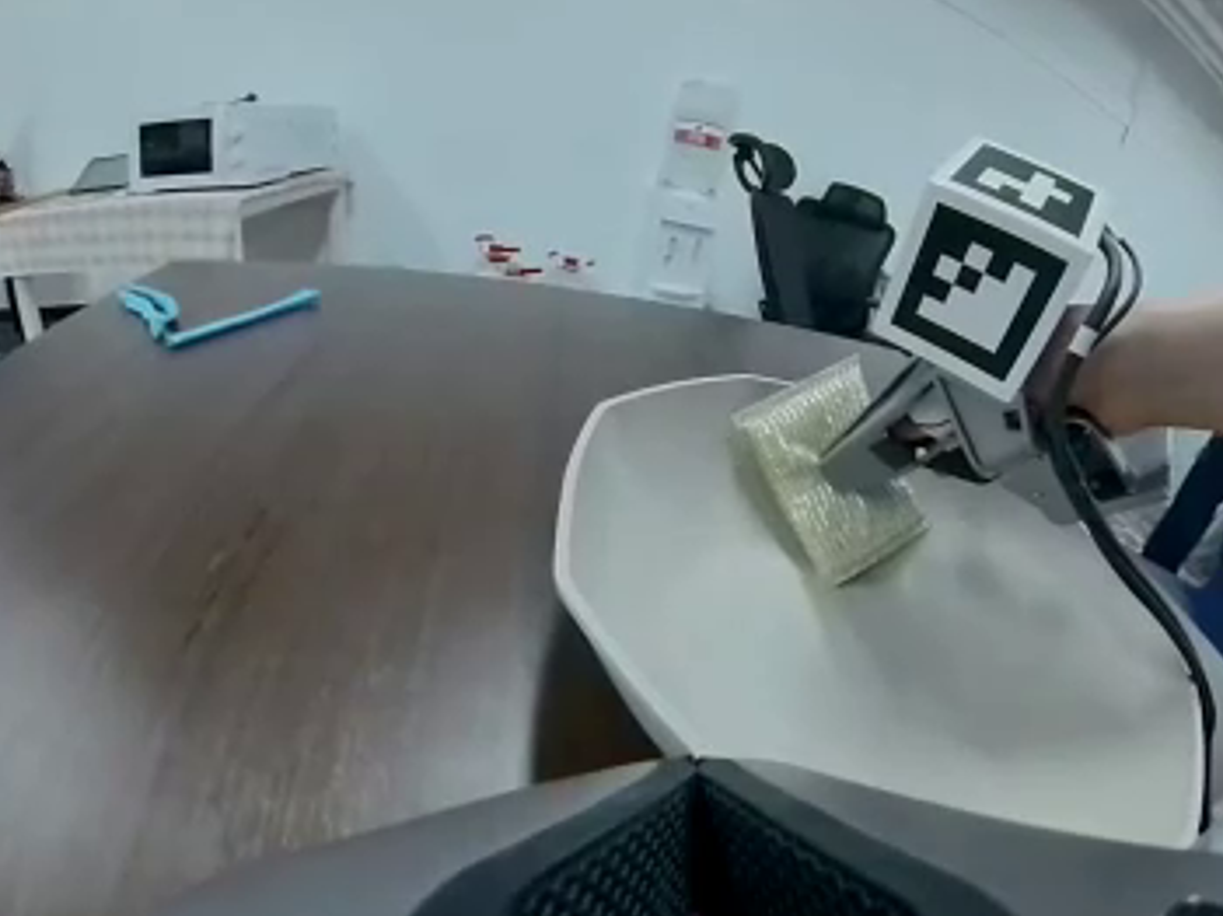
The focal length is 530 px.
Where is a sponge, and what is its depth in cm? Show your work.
Position in the image: (780, 438)
Endpoints: (788, 390), (870, 567)
Size in pixels = √((870 − 788)² + (567 − 390)²) = 195 px
Physical size ≈ 12.4 cm
Distance = focal length × physical size / size in pixels = 530 × 12.4 / 195 = 33.7 cm
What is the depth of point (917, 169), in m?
2.471
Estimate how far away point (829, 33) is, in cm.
202.9
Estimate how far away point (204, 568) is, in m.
0.221
